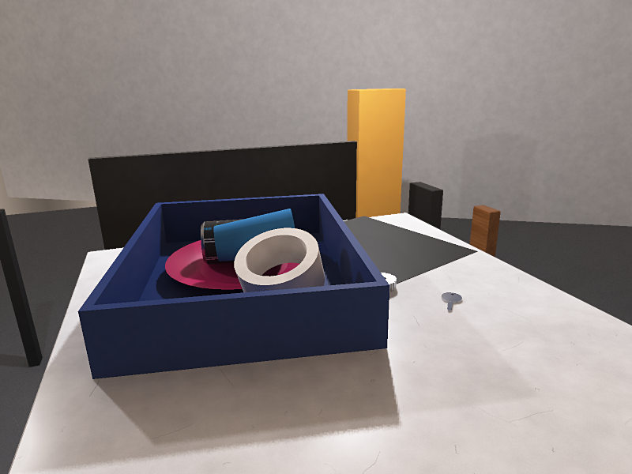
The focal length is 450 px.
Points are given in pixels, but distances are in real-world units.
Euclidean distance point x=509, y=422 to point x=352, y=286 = 18 cm
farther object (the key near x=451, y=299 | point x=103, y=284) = the key near x=451, y=299
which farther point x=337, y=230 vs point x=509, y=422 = point x=337, y=230
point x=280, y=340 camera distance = 46 cm
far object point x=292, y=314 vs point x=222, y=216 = point x=222, y=216
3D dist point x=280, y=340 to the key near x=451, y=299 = 25 cm
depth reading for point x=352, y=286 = 46 cm
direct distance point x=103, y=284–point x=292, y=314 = 20 cm
